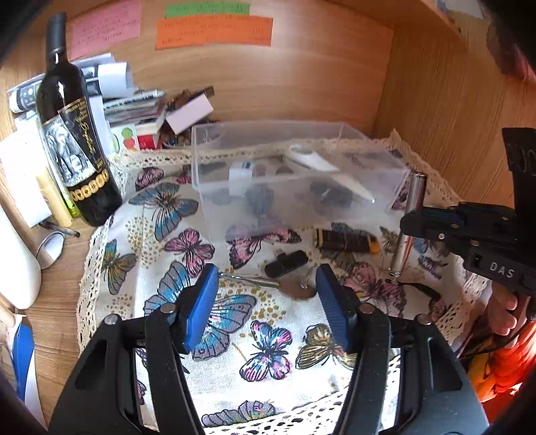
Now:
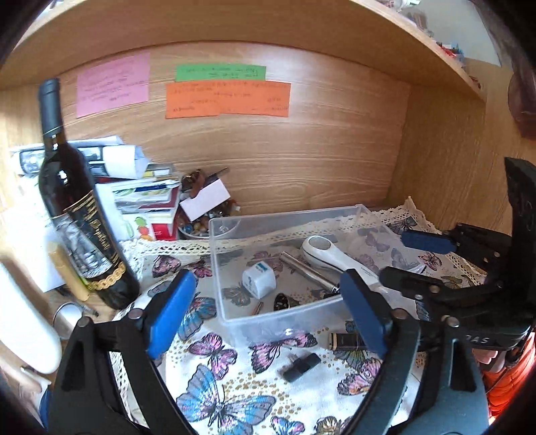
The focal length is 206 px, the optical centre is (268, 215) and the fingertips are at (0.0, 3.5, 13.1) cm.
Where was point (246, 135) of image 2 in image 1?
[231, 62]
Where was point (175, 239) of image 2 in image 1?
[159, 149]
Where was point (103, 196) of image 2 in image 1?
[94, 108]
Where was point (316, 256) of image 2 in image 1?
[298, 161]
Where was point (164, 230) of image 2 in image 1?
[149, 141]
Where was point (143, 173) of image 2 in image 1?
[132, 93]
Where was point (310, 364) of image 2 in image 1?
[296, 261]
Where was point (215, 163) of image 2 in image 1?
[200, 88]
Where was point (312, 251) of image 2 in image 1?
[294, 157]
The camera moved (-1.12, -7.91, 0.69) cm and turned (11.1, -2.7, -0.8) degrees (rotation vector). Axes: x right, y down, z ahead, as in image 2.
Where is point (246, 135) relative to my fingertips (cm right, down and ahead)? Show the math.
Same point in image 1: (231, 62)
Lens distortion: too large to triangulate
Depth by eye ≈ 33.3 cm
Right of the camera ≈ -3.7 cm
Down from the camera ≈ -13.9 cm
From the fingertips = (right, down, depth) − fingertips = (-3.7, -13.9, 33.3) − (0.0, 3.5, 13.1) = (-3.7, -17.4, 20.2) cm
Between the fingers? no
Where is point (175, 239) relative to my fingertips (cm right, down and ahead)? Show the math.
Same point in image 1: (159, 149)
Lens distortion: too large to triangulate
Depth by eye ≈ 27.6 cm
Right of the camera ≈ -13.5 cm
Down from the camera ≈ 3.5 cm
From the fingertips = (right, down, depth) − fingertips = (-13.5, 3.5, 27.6) − (0.0, 3.5, 13.1) = (-13.5, 0.0, 14.5) cm
Between the fingers? no
